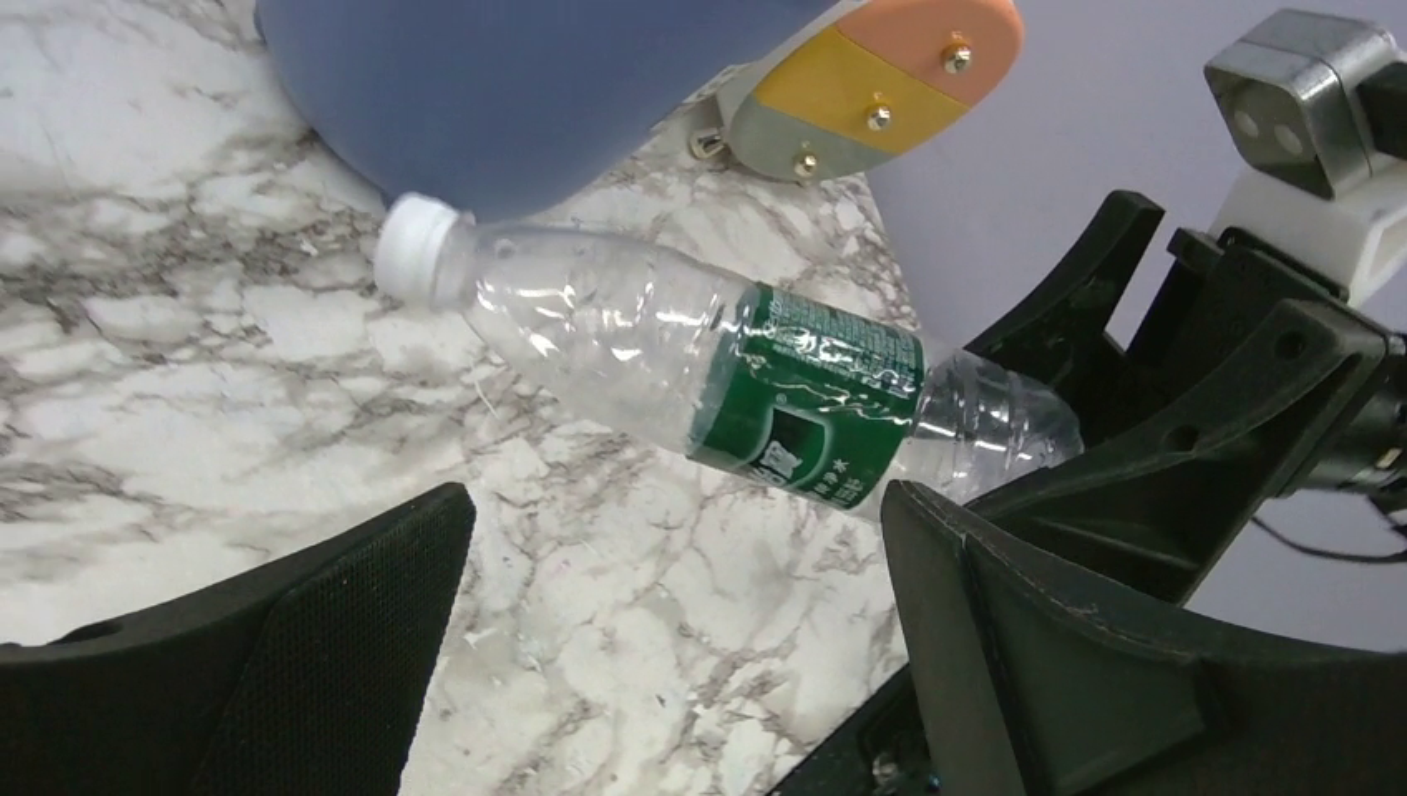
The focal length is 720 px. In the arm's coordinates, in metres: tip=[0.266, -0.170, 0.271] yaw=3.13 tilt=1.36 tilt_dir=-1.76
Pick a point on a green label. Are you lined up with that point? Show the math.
Green label: pixel (808, 431)
Where the gripper would land, going straight down: (315, 623)
Gap right in the picture ≈ 0.063 m
Gap up in the picture ≈ 0.036 m
Picture right, in the arm's axes = (cos(yaw), sin(yaw)) = (cos(3.13), sin(3.13)) = (-1.000, 0.012)
Picture up, in the arm's axes = (-sin(yaw), cos(yaw)) = (-0.012, -1.000)
Move = gap right × picture right + gap up × picture up = 0.063 × (-1.000, 0.012) + 0.036 × (-0.012, -1.000) = (-0.063, -0.035) m
Target = tip + move = (0.266, -0.170) + (-0.063, -0.035) = (0.203, -0.205) m
Distance to move = √((-0.063)² + (-0.035)²) = 0.072 m
Lined up (within 0.02 m)? 0.072 ≥ 0.02, so no
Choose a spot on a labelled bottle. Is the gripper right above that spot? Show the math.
Labelled bottle: pixel (769, 385)
Where the gripper would land, going straight down: (315, 623)
Gap right in the picture ≈ 0.047 m
Gap up in the picture ≈ 0.047 m
Picture right, in the arm's axes = (cos(yaw), sin(yaw)) = (cos(3.13), sin(3.13)) = (-1.000, 0.012)
Picture up, in the arm's axes = (-sin(yaw), cos(yaw)) = (-0.012, -1.000)
Move = gap right × picture right + gap up × picture up = 0.047 × (-1.000, 0.012) + 0.047 × (-0.012, -1.000) = (-0.048, -0.046) m
Target = tip + move = (0.266, -0.170) + (-0.048, -0.046) = (0.218, -0.216) m
Distance to move = √((-0.048)² + (-0.046)²) = 0.066 m
Lined up (within 0.02 m)? 0.066 ≥ 0.02, so no
